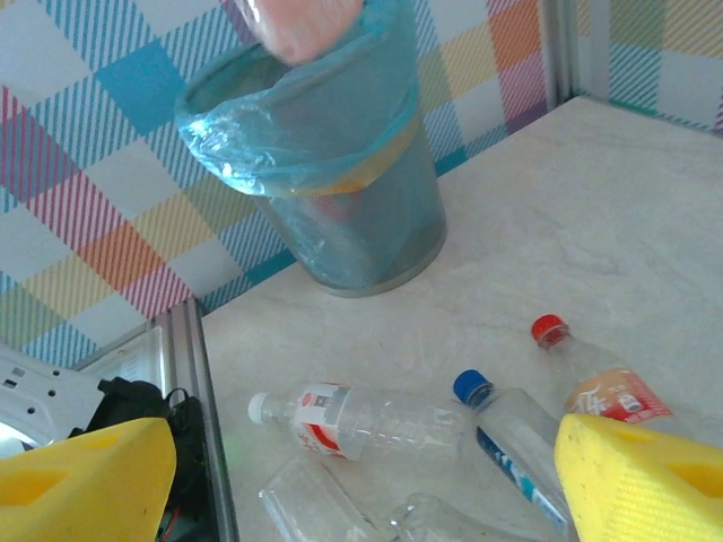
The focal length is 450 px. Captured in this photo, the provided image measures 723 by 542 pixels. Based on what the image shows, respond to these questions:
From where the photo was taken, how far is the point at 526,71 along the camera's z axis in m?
0.74

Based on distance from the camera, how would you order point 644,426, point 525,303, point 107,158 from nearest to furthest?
point 644,426, point 525,303, point 107,158

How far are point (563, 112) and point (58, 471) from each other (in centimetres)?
79.8

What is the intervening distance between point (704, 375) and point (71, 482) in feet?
1.48

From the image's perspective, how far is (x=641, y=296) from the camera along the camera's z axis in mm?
435

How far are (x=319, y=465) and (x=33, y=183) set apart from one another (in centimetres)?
49.8

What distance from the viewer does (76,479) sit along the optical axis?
6.5 cm

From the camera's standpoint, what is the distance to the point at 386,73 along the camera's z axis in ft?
1.32

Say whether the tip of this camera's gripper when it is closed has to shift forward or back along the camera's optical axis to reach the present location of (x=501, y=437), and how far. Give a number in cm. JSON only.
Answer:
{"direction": "forward", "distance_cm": 24.8}

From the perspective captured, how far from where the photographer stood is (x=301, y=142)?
1.314ft

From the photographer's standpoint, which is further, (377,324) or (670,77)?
(670,77)

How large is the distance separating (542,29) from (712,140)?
1.028 ft

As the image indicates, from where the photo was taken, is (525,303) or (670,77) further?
(670,77)

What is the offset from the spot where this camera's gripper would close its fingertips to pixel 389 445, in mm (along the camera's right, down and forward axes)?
(28, 119, 301)

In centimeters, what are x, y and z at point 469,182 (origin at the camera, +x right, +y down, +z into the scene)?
(17.1, -13.6, 66.9)

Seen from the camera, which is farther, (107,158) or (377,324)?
(107,158)

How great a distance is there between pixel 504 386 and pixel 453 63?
506 mm

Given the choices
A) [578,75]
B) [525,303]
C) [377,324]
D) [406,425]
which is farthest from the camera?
[578,75]

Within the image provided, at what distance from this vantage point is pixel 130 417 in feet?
1.29

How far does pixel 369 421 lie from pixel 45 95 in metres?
0.52

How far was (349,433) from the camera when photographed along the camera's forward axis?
392 millimetres

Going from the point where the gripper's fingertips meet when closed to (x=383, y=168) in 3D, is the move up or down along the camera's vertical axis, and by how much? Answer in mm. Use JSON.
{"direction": "up", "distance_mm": 139}

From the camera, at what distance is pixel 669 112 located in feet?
2.04

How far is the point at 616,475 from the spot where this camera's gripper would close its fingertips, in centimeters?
4.6

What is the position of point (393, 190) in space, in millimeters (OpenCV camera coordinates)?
(40, -87, 471)

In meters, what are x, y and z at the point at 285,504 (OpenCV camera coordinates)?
(-0.067, 0.220, 0.418)

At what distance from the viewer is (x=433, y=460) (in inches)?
15.17
